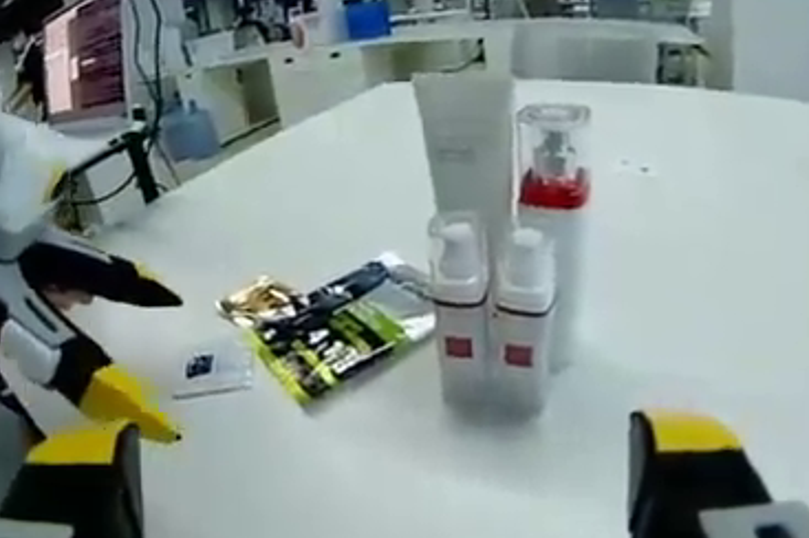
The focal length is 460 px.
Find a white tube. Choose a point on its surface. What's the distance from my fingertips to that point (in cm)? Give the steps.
Where the fingertips would meet: pixel (421, 406), depth ≈ 12.8 cm
White tube: pixel (468, 106), depth ≈ 24.8 cm
Forward = object depth - fingertip depth = 24.8 - 12.8 = 12.0 cm
Right of the fingertips ≈ 3.6 cm
Down from the fingertips ≈ -11.6 cm
Distance = sqrt(forward^2 + right^2 + down^2) = sqrt(12.0^2 + 3.6^2 + (-11.6)^2) = 17.1 cm
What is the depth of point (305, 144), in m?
0.852
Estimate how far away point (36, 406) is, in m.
0.296
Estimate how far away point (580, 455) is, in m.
0.218
